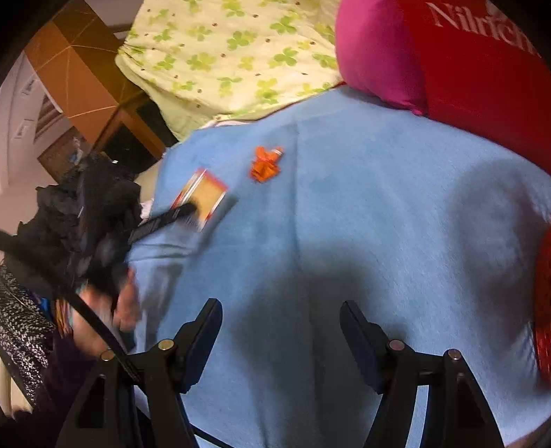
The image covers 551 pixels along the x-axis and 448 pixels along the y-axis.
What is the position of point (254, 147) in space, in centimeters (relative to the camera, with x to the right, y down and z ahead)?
(-5.0, -18.0, 48.2)

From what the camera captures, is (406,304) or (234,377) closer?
(406,304)

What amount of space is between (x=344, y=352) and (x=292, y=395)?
5.3 centimetres

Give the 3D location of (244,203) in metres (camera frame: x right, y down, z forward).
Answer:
(-0.048, -0.032, 0.328)

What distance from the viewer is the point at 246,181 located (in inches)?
14.79

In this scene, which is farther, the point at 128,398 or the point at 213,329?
the point at 213,329

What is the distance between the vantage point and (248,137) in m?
0.57

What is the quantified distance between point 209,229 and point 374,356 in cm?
31.3

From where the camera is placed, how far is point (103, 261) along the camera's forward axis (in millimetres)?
157

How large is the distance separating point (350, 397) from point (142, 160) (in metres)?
1.24

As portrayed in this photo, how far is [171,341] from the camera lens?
7.1 cm

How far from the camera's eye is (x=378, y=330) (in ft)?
0.26

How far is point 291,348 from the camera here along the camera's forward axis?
0.496ft

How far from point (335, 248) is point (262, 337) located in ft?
0.34

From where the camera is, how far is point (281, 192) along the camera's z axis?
0.29m

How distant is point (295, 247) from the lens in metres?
0.22

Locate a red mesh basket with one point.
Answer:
[546, 305]

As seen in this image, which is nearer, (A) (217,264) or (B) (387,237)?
(B) (387,237)
